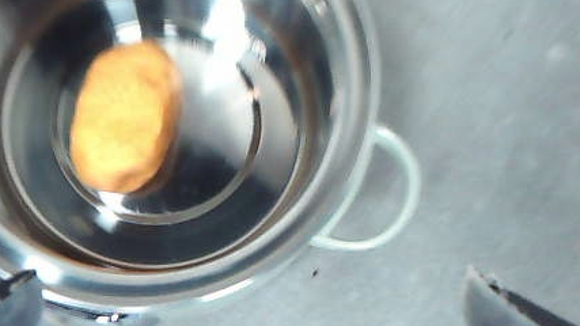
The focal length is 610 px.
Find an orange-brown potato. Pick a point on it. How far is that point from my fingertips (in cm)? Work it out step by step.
Where the fingertips would meet: at (265, 286), depth ≈ 13.4 cm
Orange-brown potato: at (127, 116), depth ≈ 32.8 cm
Forward = object depth − fingertip depth = 32.8 − 13.4 = 19.4 cm
Right of the fingertips ≈ -7.5 cm
Down from the fingertips ≈ -5.4 cm
Distance = √(forward² + right² + down²) = √(19.4² + (-7.5)² + (-5.4)²) = 21.5 cm
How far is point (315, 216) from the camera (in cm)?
30.5
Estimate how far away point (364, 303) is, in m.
0.430
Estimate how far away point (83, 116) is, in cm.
33.3
